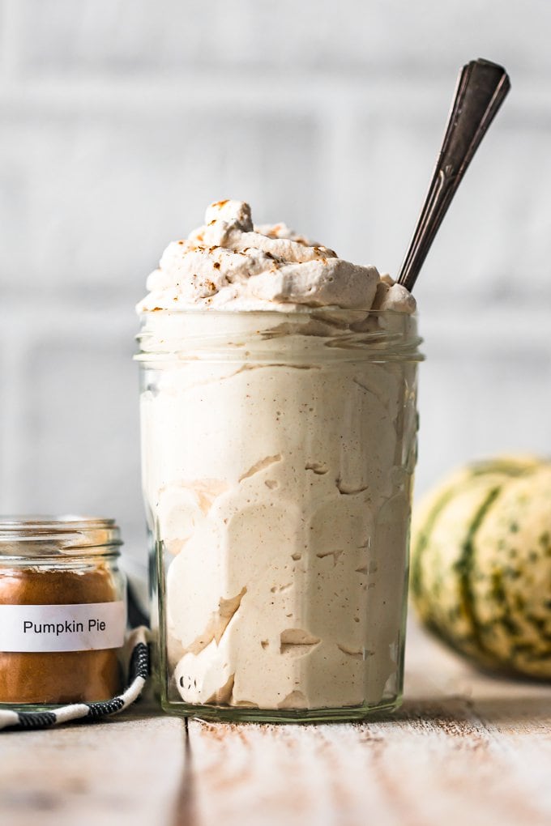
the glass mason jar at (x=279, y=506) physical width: 8 centimetres.
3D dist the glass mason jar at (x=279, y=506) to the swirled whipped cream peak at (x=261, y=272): 7 centimetres.
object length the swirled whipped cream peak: 8 centimetres.
